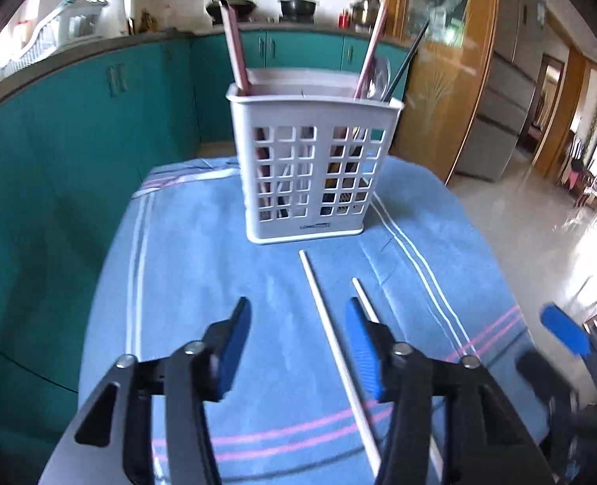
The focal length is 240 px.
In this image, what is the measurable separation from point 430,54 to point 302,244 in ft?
4.48

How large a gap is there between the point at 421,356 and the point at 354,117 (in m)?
0.17

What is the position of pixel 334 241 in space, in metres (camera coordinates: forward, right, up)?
(0.272, 0.041, 0.001)

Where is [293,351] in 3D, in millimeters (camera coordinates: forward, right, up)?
(188, -4, -91)

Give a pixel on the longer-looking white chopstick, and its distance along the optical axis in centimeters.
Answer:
(337, 345), 19.2 centimeters

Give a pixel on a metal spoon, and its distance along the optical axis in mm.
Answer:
(378,82), 188 mm

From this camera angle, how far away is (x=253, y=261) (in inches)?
9.77

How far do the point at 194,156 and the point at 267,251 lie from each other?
50.26 inches

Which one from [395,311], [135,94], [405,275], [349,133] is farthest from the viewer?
[135,94]

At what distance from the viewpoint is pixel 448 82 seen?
2.604ft

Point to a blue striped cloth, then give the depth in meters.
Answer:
[202,273], 0.232 meters

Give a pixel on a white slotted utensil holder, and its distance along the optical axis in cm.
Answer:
(310, 168), 20.4 cm

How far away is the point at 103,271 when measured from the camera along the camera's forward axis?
0.22 metres

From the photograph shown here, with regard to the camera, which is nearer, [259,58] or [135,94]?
[135,94]

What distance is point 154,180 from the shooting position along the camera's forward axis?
13.09 inches

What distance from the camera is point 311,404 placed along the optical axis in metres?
0.16

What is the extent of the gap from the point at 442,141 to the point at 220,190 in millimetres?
1098

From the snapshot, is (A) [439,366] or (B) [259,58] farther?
(B) [259,58]

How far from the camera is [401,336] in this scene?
199 mm

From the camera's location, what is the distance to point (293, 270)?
24.3 cm

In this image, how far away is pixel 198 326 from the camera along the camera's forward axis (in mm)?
195

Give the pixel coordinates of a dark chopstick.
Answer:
(408,56)
